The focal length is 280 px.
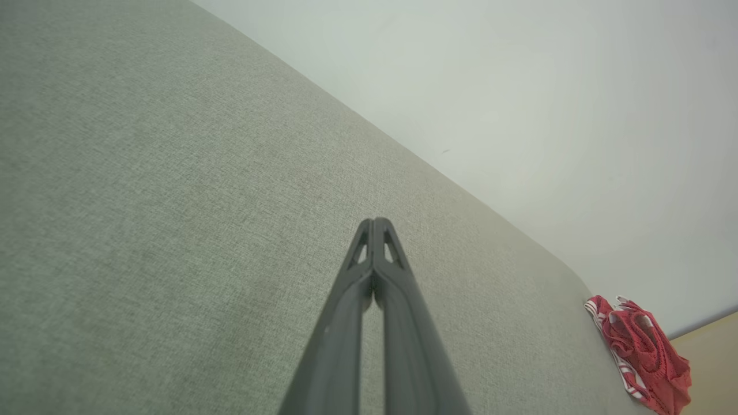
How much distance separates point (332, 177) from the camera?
0.924 feet

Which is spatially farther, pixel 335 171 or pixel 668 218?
pixel 668 218

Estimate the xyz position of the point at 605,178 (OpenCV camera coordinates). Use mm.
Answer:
(591, -102, 678)

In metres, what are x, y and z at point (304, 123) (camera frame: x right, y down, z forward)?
(-0.076, -0.112, 0.321)

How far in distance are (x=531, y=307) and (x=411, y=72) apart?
19.31 inches

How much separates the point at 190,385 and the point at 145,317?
0.040 m

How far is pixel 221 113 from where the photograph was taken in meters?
0.249

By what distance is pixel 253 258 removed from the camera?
18.4cm

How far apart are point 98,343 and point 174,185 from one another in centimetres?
10.1

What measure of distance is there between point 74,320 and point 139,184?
8.4cm

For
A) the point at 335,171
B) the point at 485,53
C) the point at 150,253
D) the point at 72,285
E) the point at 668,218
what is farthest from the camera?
the point at 668,218

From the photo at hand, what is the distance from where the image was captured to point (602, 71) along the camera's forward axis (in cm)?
54.3

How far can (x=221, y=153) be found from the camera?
0.219 metres

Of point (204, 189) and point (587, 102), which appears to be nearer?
point (204, 189)

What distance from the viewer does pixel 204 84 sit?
0.263m

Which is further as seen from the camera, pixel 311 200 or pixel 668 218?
pixel 668 218

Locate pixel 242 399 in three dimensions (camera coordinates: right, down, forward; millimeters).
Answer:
(-64, 90, 136)

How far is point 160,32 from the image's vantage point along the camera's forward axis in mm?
285

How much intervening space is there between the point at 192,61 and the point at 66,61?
109 mm

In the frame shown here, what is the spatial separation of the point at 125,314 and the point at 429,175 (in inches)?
15.99

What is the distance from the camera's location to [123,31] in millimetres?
249

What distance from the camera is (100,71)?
7.91 inches

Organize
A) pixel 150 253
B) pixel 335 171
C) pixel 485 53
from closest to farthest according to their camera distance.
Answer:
pixel 150 253
pixel 335 171
pixel 485 53
